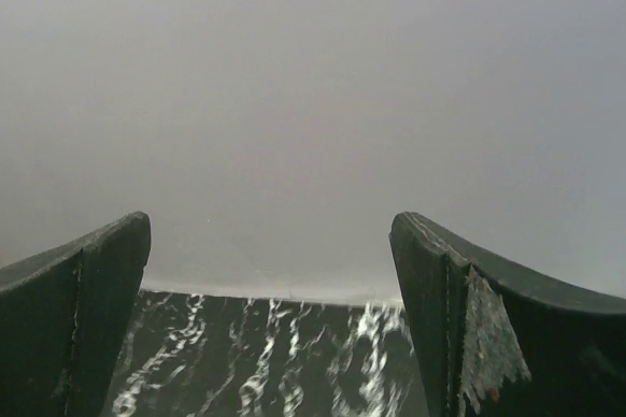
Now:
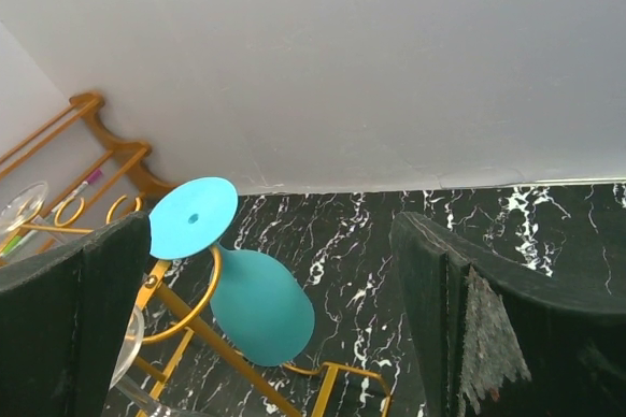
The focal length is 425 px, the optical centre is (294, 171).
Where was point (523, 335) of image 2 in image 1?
on the gripper
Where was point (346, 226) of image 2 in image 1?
[175, 340]
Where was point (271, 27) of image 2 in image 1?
[99, 93]
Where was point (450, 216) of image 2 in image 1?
[295, 337]
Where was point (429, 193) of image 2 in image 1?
[276, 305]
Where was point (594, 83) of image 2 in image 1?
[447, 208]
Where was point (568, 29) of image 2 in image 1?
[424, 151]
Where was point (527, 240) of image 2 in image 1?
[373, 378]
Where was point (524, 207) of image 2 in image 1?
[373, 334]
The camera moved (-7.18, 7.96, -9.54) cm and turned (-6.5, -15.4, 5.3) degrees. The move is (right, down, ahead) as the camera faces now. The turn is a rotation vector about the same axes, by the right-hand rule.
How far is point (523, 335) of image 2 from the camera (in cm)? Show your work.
In image 1: it moves with the camera, so can't triangulate
Estimated depth ≈ 7.1 cm
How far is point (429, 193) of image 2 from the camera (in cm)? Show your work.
In image 1: (276, 305)
Lens distortion: small
With the camera's turn undone = (276, 305) rotated by (6.5, 15.4, -5.3) degrees = (401, 252)
Disparity in y = 252 − 193 = 59 px
Pixels from centre = 252 − 171 = 81 px
Depth = (focal length × move down − pixels from centre × move ahead) ÷ disparity = (425 × 7.96 − 81 × (-9.54)) ÷ 59 = (3383 − (-772.74)) ÷ 59 = 4155.74 ÷ 59 = 70.4 cm
